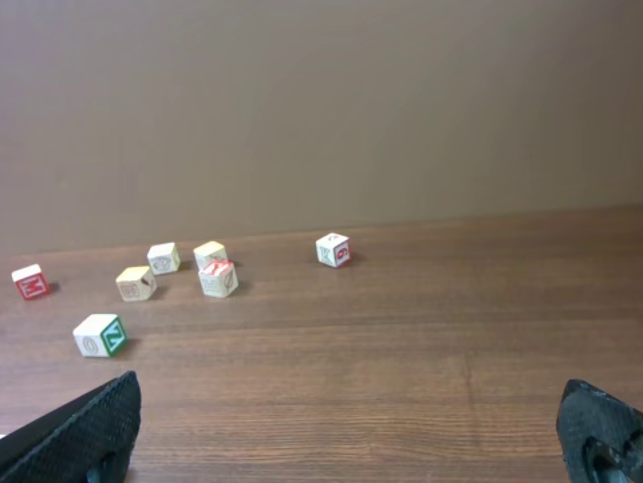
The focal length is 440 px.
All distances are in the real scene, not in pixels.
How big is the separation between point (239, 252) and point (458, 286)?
0.996ft

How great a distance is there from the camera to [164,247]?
58.6 cm

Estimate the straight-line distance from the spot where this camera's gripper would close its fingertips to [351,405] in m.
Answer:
0.254

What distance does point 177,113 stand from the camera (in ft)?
1.959

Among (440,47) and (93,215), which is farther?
(93,215)

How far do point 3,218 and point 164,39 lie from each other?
15.40 inches

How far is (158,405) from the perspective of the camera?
36.3 centimetres

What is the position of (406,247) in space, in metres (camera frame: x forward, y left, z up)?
(0.553, -0.110, -0.008)

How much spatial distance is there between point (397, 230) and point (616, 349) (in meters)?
0.314

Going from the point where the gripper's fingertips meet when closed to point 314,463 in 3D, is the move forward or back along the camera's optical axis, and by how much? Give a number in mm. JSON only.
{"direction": "forward", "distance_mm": 197}

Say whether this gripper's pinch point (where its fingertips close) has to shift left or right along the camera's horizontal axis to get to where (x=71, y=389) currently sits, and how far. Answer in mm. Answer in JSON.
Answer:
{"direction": "left", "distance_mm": 227}

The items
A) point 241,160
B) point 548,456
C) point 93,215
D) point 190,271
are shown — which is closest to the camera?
point 548,456

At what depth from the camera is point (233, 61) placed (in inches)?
22.03

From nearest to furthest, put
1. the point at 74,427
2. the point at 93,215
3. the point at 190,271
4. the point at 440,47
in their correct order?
the point at 74,427 → the point at 440,47 → the point at 190,271 → the point at 93,215

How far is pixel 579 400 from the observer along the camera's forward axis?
0.276 feet

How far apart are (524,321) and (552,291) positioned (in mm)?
61

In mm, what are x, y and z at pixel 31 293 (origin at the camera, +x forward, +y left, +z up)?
(571, 366, -65)

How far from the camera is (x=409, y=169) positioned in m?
0.595

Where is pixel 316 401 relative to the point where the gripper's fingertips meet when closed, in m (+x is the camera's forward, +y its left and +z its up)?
(0.246, 0.009, -0.091)

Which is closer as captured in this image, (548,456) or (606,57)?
(548,456)

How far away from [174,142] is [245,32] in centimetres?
17.9

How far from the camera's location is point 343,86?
55.8 centimetres

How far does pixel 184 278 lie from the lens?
22.09 inches

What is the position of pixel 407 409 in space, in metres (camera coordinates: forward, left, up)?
(0.319, -0.065, -0.125)

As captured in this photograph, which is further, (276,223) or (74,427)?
(276,223)

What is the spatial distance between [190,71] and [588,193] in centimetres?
56.3

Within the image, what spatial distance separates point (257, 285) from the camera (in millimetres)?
520
